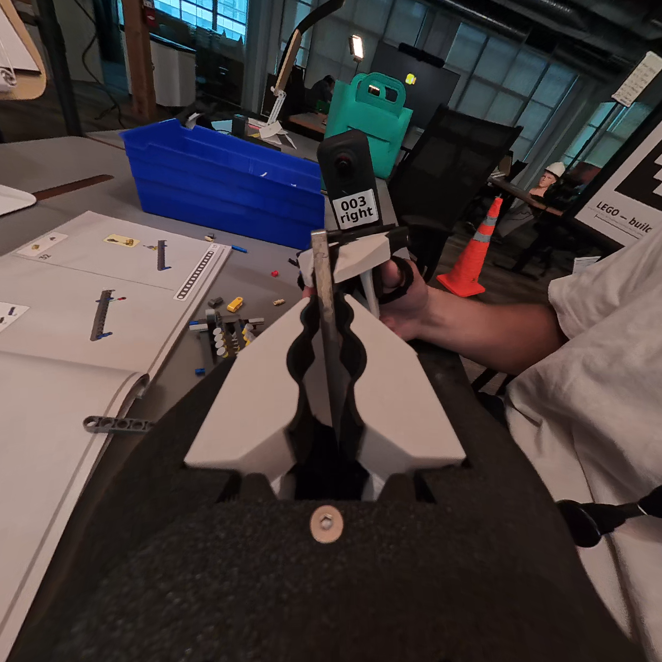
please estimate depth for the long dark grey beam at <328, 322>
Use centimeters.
approx. 14.0 centimetres

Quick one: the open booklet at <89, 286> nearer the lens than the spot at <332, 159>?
no

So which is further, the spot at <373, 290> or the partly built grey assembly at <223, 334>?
the partly built grey assembly at <223, 334>

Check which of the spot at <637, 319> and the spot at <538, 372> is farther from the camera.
the spot at <538, 372>

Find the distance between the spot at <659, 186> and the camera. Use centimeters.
approx. 49.2 centimetres

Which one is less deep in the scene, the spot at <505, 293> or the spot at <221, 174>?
the spot at <221, 174>

